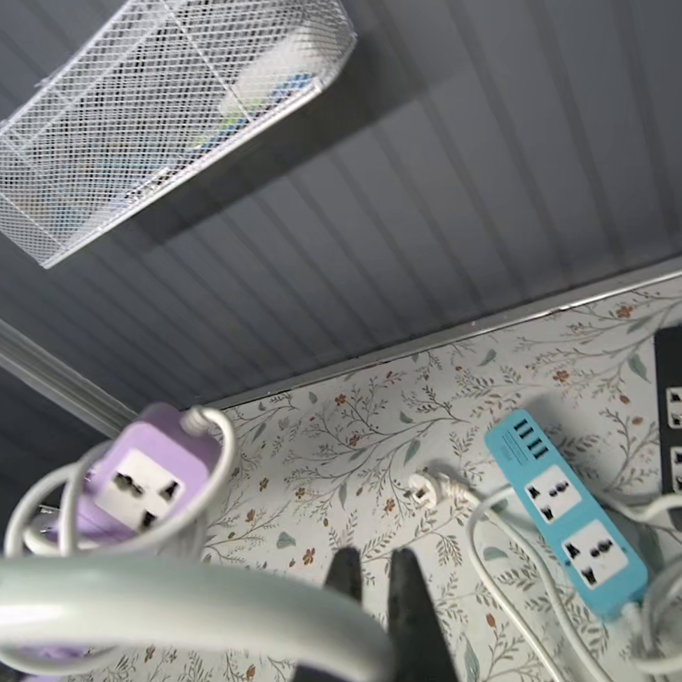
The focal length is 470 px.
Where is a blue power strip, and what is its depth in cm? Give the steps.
Pixel: (605, 568)
Edge pixels: (540, 532), (592, 495)
Apparent size = √((592 - 540)² + (532 - 495)²) = 64 px
Real size ≈ 4.8 cm
Depth = focal length · real size / apparent size = 470 · 4.8 / 64 = 35.2 cm
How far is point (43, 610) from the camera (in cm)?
5.2
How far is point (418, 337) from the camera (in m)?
0.68
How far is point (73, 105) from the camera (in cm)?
41.4
